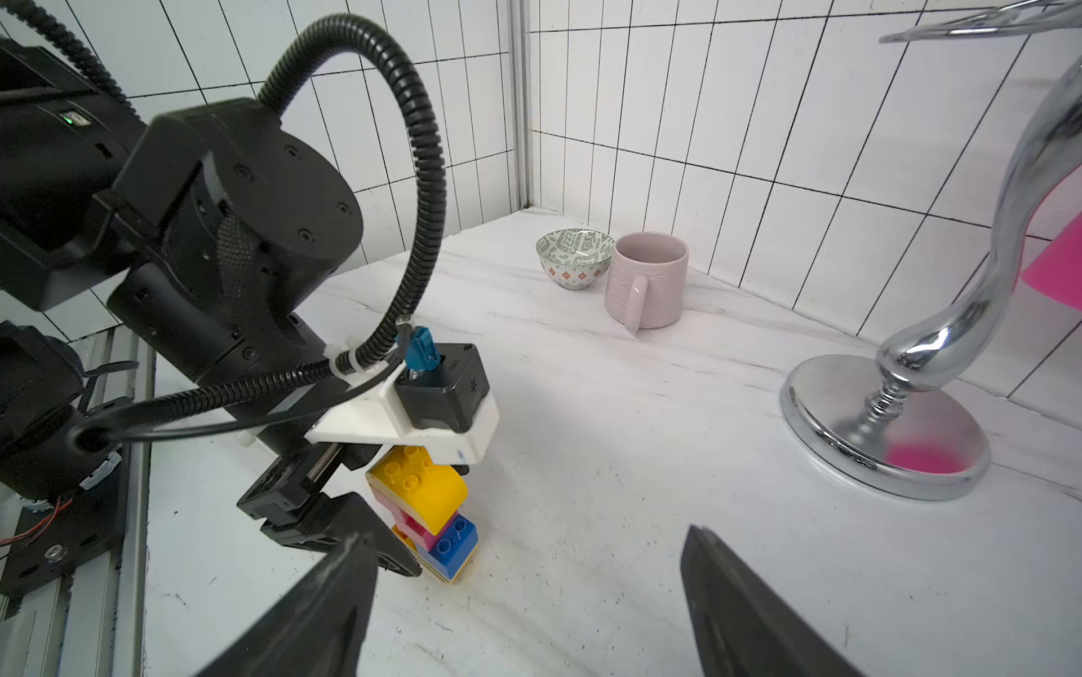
Working left-to-right across the frame, which of the mug and the studded yellow brick at (422, 487) gets handled last, the mug or the studded yellow brick at (422, 487)? -> the mug
If a function returns true when its first argument is nearer the camera, does `check(the mug, the studded yellow brick at (422, 487))` return true? -> no
If a line-scan sensor read this frame column by column starting from the left edge, which would it capture first, the mug or the studded yellow brick at (422, 487)? -> the studded yellow brick
